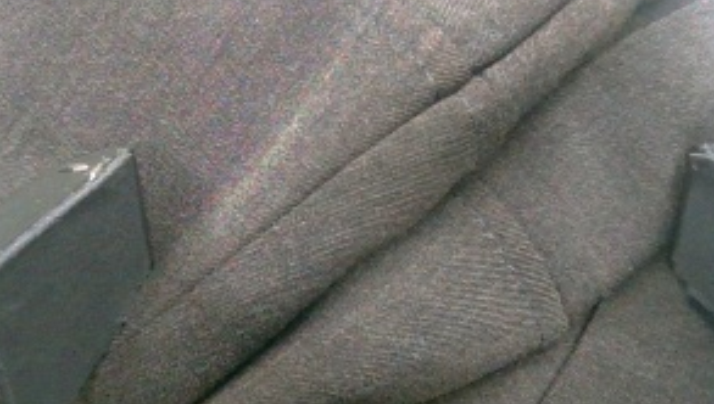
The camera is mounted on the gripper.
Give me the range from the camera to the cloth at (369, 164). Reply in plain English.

The z-distance from the camera to the cloth at (369, 164) is 9.0cm.

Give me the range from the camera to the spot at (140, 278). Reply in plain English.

The z-distance from the camera to the spot at (140, 278) is 9.7cm.

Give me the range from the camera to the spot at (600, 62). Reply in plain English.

The z-distance from the camera to the spot at (600, 62) is 10.2cm.

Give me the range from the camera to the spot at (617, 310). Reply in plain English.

The z-distance from the camera to the spot at (617, 310) is 9.4cm.

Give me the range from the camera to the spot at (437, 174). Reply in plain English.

The z-distance from the camera to the spot at (437, 174) is 9.0cm.

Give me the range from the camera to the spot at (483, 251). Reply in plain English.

The z-distance from the camera to the spot at (483, 251) is 9.1cm.

